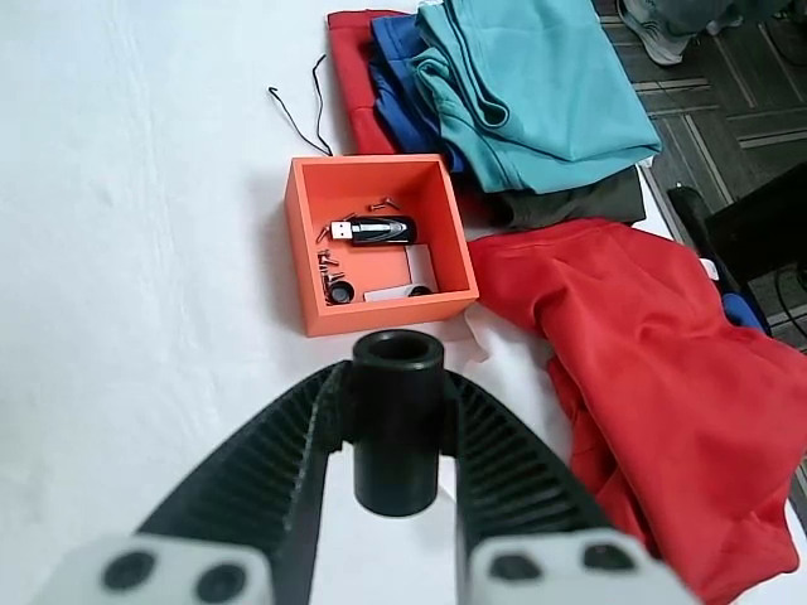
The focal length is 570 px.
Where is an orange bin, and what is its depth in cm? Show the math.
Pixel: (380, 241)
Endpoints: (293, 248), (460, 227)
Size in pixels = sqrt((460 - 293)^2 + (248 - 227)^2) = 168 px
Actual size: about 10.6 cm
Distance = focal length * actual size / size in pixels = 570 * 10.6 / 168 = 36.0 cm
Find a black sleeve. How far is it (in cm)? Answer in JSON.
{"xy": [397, 430], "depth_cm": 13.2}
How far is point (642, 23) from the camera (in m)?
1.59
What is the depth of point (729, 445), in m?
0.31
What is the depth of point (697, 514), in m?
0.29
